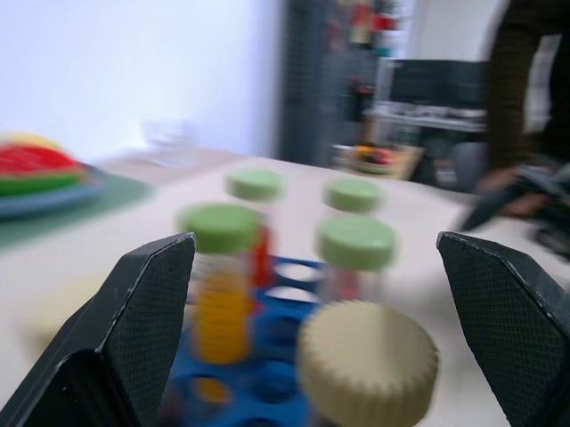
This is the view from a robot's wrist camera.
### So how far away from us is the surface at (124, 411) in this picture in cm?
The camera is 6.0 cm from the surface at (124, 411).

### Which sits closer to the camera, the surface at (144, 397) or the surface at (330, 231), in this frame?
That would be the surface at (144, 397).

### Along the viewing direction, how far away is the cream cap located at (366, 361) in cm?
About 8.5 cm.

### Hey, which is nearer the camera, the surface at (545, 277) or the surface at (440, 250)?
I'd say the surface at (545, 277).

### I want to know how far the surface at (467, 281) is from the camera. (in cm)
8.4 cm or so.

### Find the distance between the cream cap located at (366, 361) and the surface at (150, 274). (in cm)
roughly 5.4 cm

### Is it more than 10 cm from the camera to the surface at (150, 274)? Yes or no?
No.

